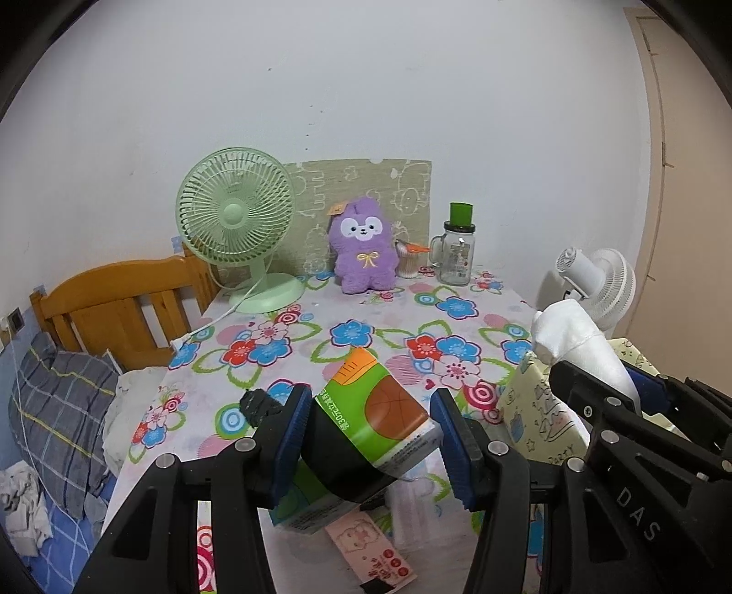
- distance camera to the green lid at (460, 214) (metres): 0.557
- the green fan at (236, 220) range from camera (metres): 0.400
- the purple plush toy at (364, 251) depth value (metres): 0.577
